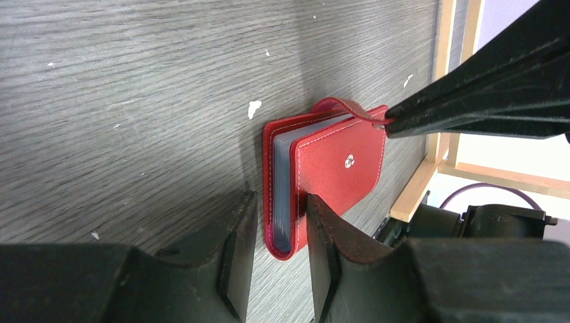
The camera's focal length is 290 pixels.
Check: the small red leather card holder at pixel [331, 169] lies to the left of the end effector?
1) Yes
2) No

2) No

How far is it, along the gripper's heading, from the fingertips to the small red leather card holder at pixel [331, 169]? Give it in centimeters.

1.9 centimeters

